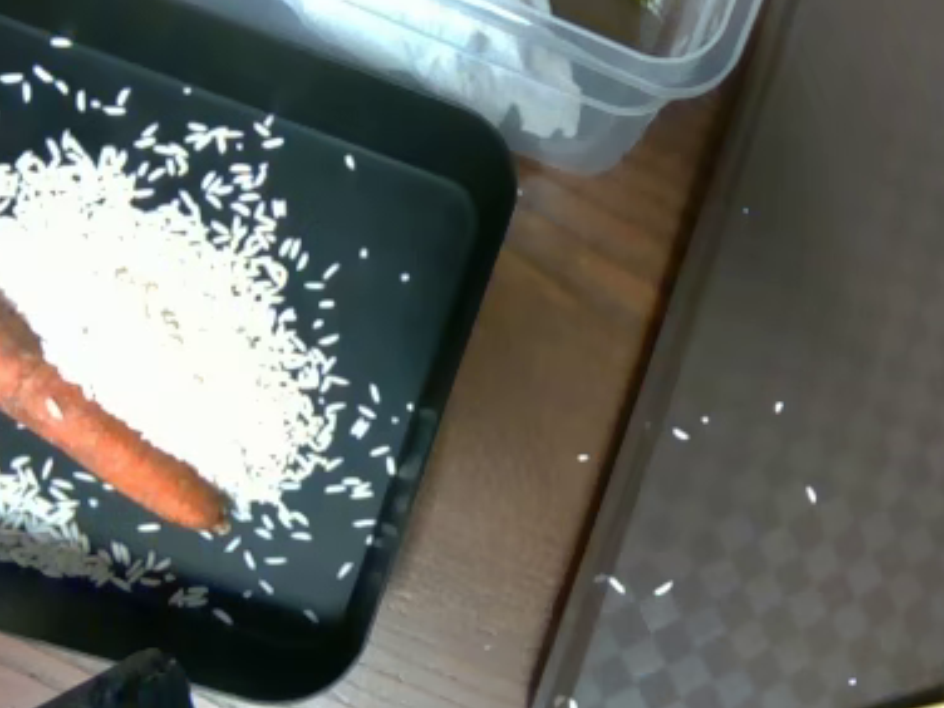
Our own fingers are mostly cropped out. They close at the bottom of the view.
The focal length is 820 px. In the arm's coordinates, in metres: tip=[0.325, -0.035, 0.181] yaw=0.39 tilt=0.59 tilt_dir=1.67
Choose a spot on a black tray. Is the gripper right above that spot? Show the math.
Black tray: pixel (418, 202)
Spot straight below the gripper: (456, 558)
Error right in the picture ≈ -0.017 m
Error up in the picture ≈ 0.124 m
Picture right, in the arm's axes = (cos(yaw), sin(yaw)) = (cos(0.39), sin(0.39)) = (0.925, 0.380)
Picture up, in the arm's axes = (-sin(yaw), cos(yaw)) = (-0.380, 0.925)
Move = error right × picture right + error up × picture up = -0.017 × (0.925, 0.380) + 0.124 × (-0.380, 0.925) = (-0.063, 0.108) m
Target = tip + move = (0.325, -0.035) + (-0.063, 0.108) = (0.262, 0.073) m
Length of the move = √((-0.063)² + 0.108²) = 0.125 m
Lined up (within 0.02 m)? 0.125 ≥ 0.02, so no
